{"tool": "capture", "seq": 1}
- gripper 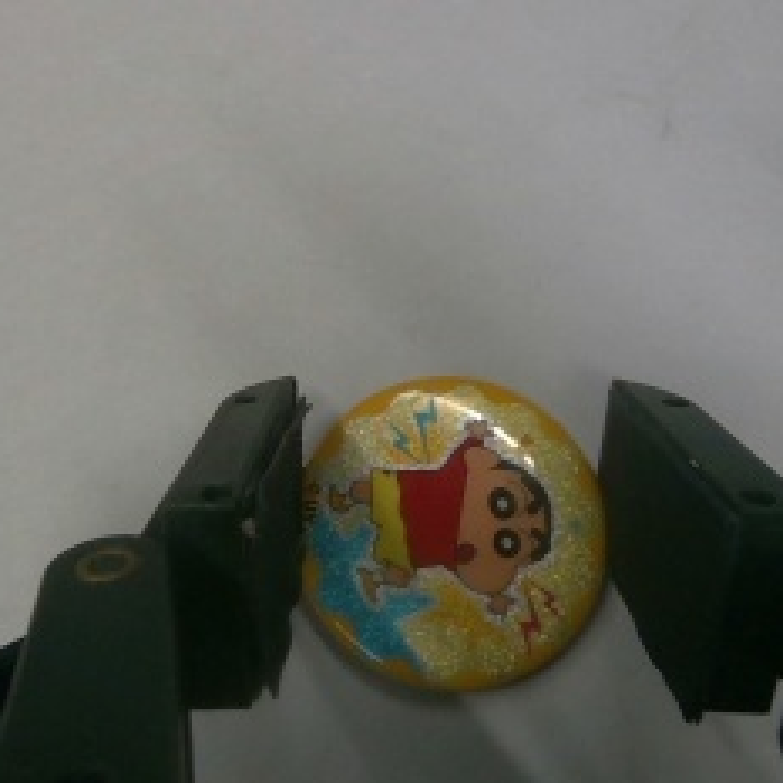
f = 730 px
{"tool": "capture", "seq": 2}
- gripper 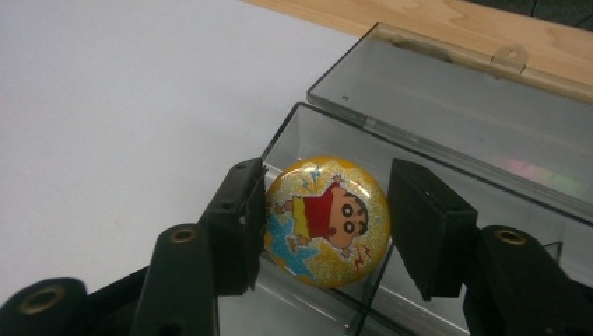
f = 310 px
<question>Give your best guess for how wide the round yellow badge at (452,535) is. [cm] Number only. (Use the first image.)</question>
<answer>3.5</answer>
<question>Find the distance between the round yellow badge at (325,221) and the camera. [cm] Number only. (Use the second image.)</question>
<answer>8.5</answer>
